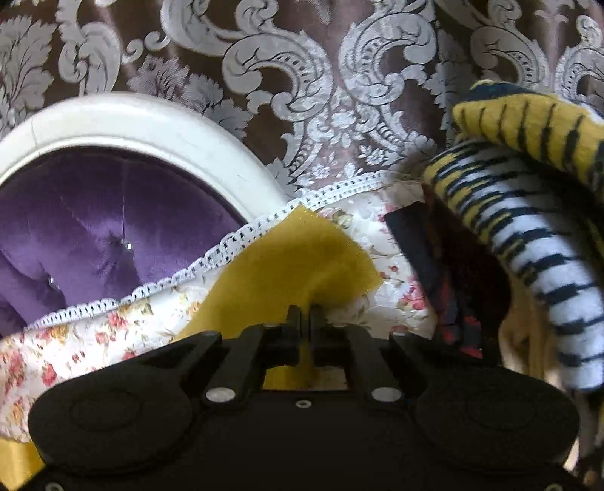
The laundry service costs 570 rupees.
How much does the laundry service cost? It costs 570 rupees.
Camera distance of the spot at pixel 80,292 (mm)? 181 mm
How far is the floral cover @ 94,335 from where the picture was taken (mm)? 162 mm
At what distance from the camera does the brown damask curtain @ 302,76 appear (mm)? 172 mm
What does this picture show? A black gripper holds a mustard-yellow cloth in front of a floral fabric with lace edging, a purple tufted panel and a patterned brown and silver backdrop.
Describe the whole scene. A black gripper at the bottom of the view is holding a piece of mustard-yellow fabric. Behind it are a floral cloth with white lace trim and a purple tufted panel with a curved white frame, while striped yellow, white and dark fabric sits on the right. A brown fabric with a silvery scroll pattern fills the background.
What distance is the spot at pixel 225,113 from the camera at (mm)? 193 mm
